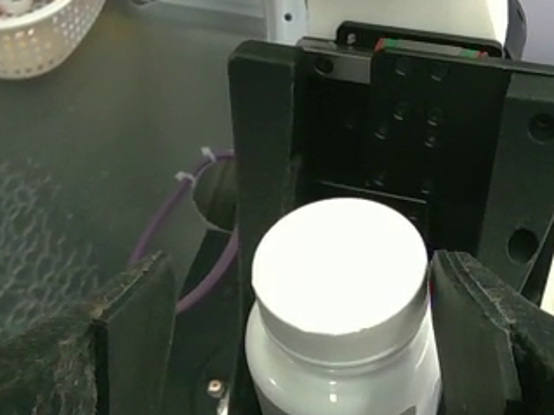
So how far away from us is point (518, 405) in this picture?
From the look of it, point (518, 405) is 8.3 cm from the camera.
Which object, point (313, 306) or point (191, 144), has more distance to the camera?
As for point (313, 306) and point (191, 144), the farther away is point (191, 144).
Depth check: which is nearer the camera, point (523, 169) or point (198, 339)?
Point (523, 169) and point (198, 339) differ in depth, and the closer of them is point (523, 169).
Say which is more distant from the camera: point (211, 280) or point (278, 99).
Depth comparison of point (211, 280) and point (278, 99): the farther is point (211, 280).
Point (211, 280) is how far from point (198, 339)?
Straight-line distance, point (198, 339) to point (211, 280): 9.3 cm.
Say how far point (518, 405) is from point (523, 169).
In the real scene, point (518, 405) and point (523, 169) are separated by 10.6 cm, point to point.
